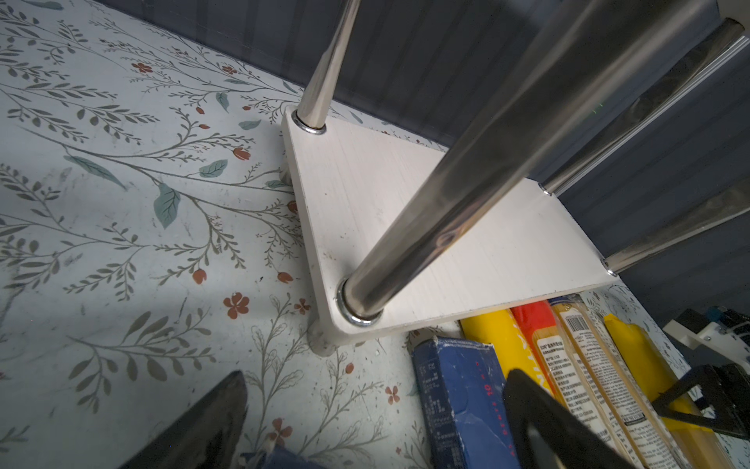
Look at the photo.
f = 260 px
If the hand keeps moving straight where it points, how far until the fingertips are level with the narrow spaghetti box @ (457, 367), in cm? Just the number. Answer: 7.3
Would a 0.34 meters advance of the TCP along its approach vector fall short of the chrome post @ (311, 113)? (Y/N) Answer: N
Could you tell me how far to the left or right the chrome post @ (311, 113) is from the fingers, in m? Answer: left: 0.051
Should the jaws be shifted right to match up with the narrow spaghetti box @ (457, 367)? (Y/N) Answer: Y
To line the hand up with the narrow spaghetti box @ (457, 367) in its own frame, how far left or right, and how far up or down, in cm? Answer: right: 6.3 / down: 8.5
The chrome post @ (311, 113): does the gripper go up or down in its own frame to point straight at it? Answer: up
